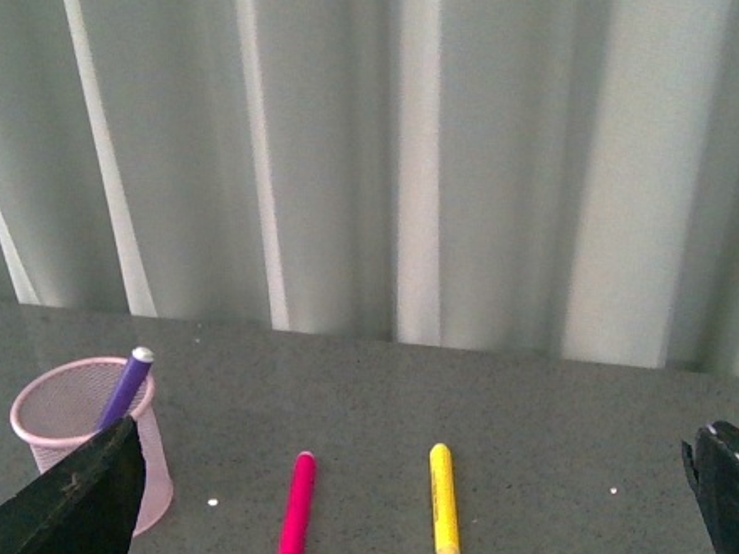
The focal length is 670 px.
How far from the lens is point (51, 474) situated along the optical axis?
0.082m

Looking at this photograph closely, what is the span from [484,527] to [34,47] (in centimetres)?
58.1

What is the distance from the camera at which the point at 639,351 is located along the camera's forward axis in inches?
24.97

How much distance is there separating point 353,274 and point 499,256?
0.497 ft

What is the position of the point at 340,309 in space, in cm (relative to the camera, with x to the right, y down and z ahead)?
(-3.1, 3.5, 70.3)

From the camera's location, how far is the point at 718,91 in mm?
509

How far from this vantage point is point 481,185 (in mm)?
580

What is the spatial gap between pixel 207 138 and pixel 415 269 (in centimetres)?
23.9

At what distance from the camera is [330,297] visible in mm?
691

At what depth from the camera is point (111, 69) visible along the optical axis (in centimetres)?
57.7

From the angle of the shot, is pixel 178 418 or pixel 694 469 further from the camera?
pixel 178 418

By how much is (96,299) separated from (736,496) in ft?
2.528

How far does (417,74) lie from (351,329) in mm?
287

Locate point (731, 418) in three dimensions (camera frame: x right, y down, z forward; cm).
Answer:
(30.4, 12.0, 56.5)

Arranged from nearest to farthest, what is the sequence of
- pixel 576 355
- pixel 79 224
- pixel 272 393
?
pixel 272 393, pixel 576 355, pixel 79 224

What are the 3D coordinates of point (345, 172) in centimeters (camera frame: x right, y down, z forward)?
(-2.3, -9.8, 62.9)

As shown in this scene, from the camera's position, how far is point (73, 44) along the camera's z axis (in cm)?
57.1

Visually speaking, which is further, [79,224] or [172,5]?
[79,224]

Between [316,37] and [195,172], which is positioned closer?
[316,37]

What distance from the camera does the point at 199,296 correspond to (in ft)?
2.389

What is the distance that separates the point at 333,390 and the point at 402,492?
0.141 m

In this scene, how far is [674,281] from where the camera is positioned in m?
0.597

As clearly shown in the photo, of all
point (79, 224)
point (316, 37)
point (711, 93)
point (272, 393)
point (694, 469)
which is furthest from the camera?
point (79, 224)
